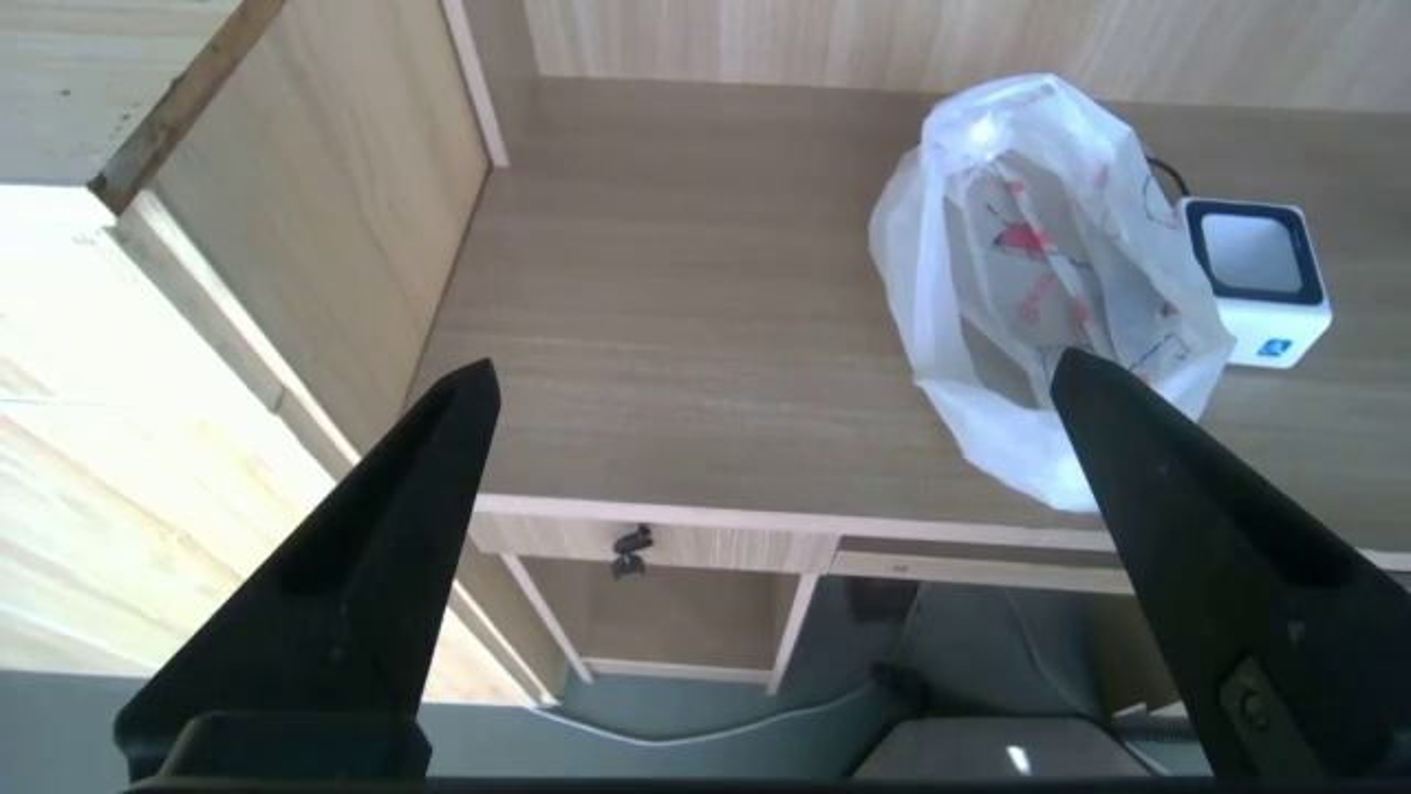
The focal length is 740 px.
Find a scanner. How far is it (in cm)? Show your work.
Location: (1255, 276)
Endpoints: (1240, 203), (1290, 367)
Span in the image = √((1290 − 1240)² + (367 − 203)²) = 171 px
Real span ≈ 12.3 cm
Distance from the camera = focal length × real span / span in the image = 740 × 12.3 / 171 = 53.2 cm
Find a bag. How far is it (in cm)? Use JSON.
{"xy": [1048, 263], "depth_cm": 57.0}
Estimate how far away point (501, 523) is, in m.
0.536
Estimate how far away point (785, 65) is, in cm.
69.1
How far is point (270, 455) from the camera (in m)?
0.417
